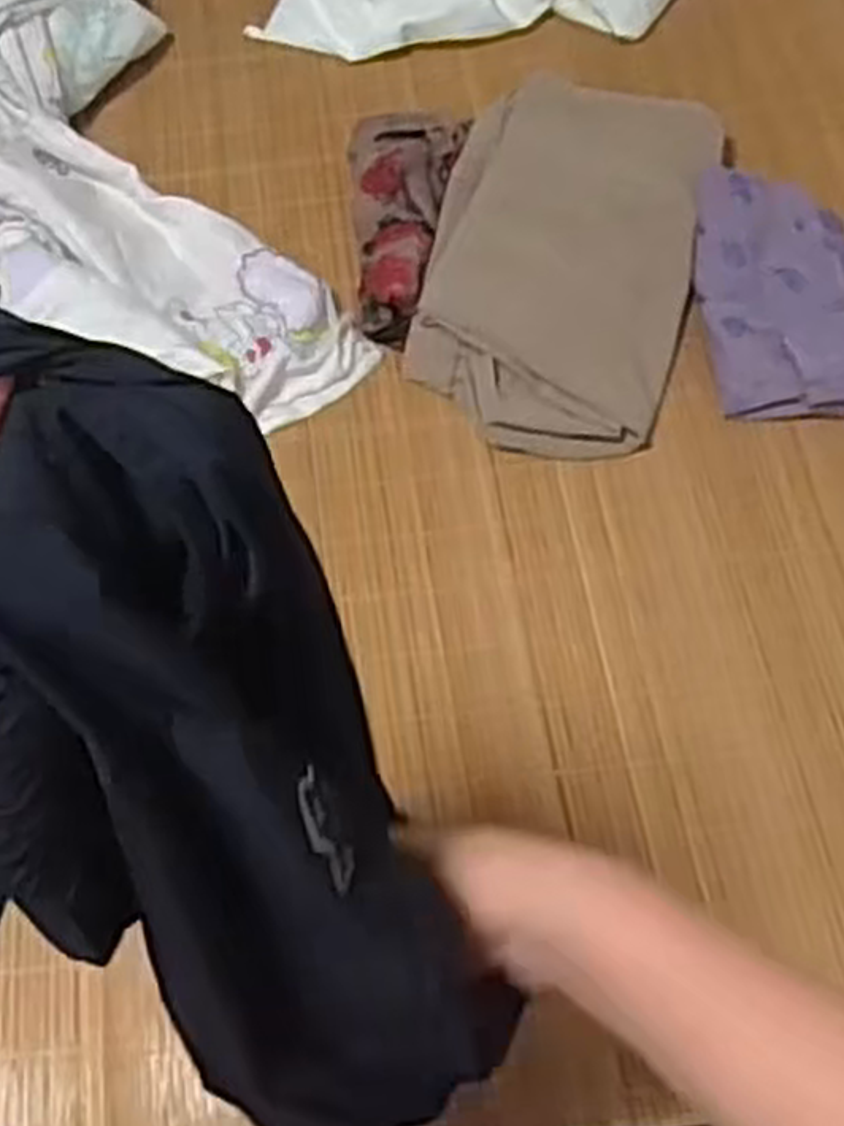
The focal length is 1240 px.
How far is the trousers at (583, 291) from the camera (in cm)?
103.1
